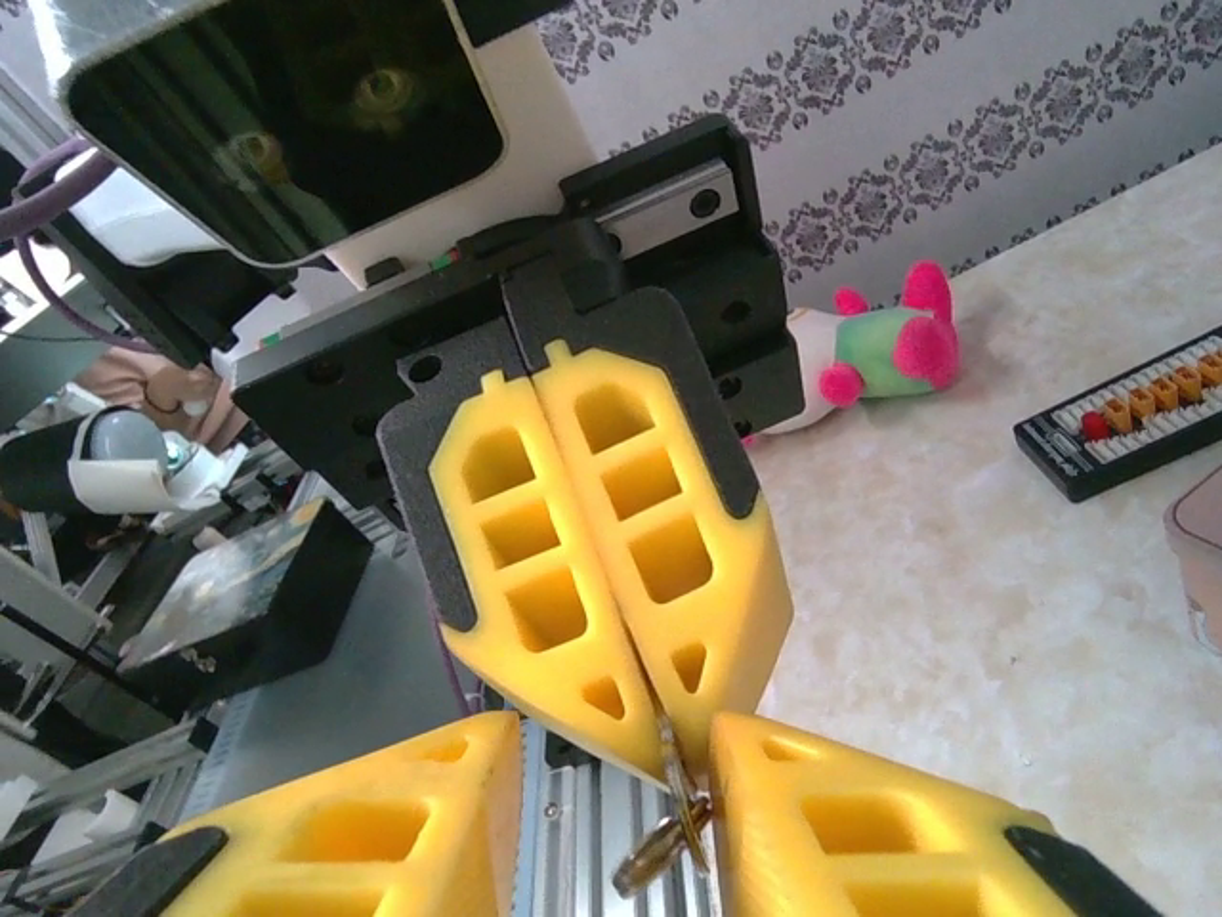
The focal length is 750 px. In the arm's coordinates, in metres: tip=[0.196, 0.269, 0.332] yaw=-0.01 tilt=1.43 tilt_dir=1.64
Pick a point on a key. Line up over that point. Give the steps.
Key: at (673, 831)
Where the gripper would land: (640, 759)
Gap right in the picture ≈ 0.003 m
Gap up in the picture ≈ -0.010 m
Picture right, in the arm's axes = (cos(yaw), sin(yaw)) = (cos(-0.01), sin(-0.01)) = (1.000, -0.010)
Picture up, in the arm's axes = (-sin(yaw), cos(yaw)) = (0.010, 1.000)
Move = gap right * picture right + gap up * picture up = 0.003 * (1.000, -0.010) + (-0.010) * (0.010, 1.000) = (0.003, -0.010) m
Goal = tip + move = (0.196, 0.269) + (0.003, -0.010) = (0.199, 0.259) m
Length of the move = sqrt(0.003^2 + (-0.010)^2) = 0.010 m
Lined up before moving (within 0.02 m)? 0.010 < 0.02, so yes
